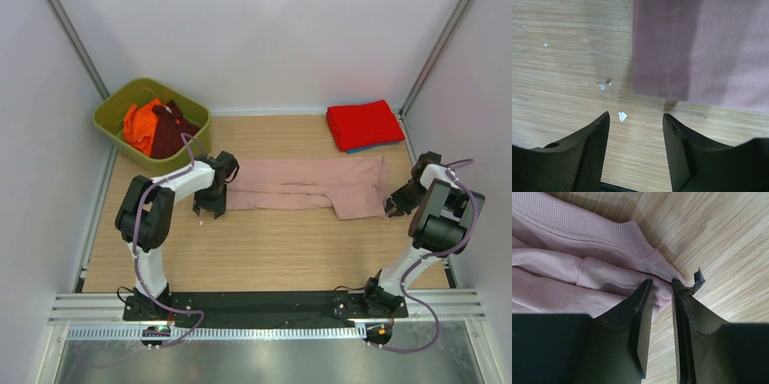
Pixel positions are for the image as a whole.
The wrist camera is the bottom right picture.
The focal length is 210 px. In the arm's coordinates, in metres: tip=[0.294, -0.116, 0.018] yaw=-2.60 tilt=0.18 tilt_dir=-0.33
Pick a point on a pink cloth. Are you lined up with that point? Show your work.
Pink cloth: pixel (558, 253)
Where the gripper would land: (661, 283)
Error right in the picture ≈ -0.064 m
Error up in the picture ≈ 0.027 m
Picture right, in the arm's axes = (cos(yaw), sin(yaw)) = (cos(-2.60), sin(-2.60)) = (-0.857, -0.516)
Picture up, in the arm's axes = (-sin(yaw), cos(yaw)) = (0.516, -0.857)
Move = error right × picture right + error up × picture up = -0.064 × (-0.857, -0.516) + 0.027 × (0.516, -0.857) = (0.069, 0.010) m
Goal = tip + move = (0.294, -0.116) + (0.069, 0.010) = (0.363, -0.106) m
Distance to move = √(0.069² + 0.010²) = 0.070 m
Lined up (within 0.02 m)? 0.070 ≥ 0.02, so no
